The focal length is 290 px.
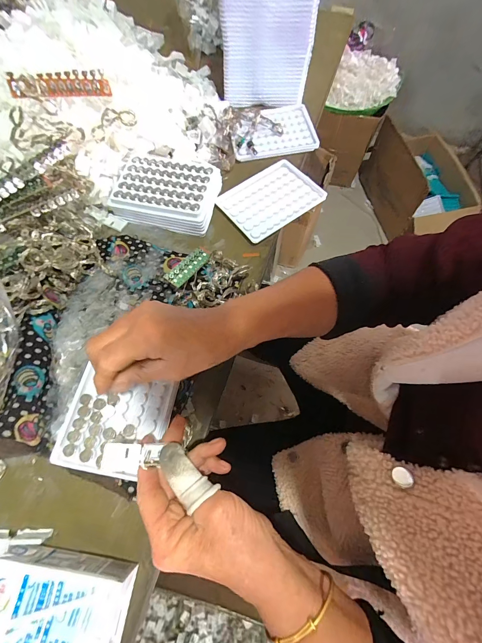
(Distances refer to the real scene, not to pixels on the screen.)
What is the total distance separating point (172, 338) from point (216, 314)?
0.165 ft

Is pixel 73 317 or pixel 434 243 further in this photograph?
pixel 73 317

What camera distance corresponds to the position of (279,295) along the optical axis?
11.09 inches

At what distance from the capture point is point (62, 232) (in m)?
0.366

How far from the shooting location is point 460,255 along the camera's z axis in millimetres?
251

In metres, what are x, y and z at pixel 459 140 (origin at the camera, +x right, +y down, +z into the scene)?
(0.940, -0.779, 1.262)

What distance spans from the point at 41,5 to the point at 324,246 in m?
1.026

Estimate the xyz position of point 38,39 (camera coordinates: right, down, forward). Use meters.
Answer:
(-0.278, -0.388, 0.403)

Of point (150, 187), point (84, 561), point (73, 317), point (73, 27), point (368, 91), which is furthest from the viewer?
point (368, 91)

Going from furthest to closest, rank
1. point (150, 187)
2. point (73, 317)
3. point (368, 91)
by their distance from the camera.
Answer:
point (368, 91) > point (150, 187) > point (73, 317)

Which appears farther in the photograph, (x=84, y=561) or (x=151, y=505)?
(x=84, y=561)

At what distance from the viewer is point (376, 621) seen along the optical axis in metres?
0.245

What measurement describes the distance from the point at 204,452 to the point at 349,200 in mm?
1299

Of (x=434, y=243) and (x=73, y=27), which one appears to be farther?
(x=73, y=27)

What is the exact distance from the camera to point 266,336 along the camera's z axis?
0.280 m

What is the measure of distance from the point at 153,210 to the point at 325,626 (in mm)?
432

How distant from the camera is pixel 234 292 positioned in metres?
0.357

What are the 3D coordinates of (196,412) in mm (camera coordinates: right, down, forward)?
(-48, 98, 315)

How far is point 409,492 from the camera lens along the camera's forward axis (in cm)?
22.6

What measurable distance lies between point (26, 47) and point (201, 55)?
0.304m

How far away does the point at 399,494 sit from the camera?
226 mm

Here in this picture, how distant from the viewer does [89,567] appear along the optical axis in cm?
24.2

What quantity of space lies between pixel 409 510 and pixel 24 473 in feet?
1.154
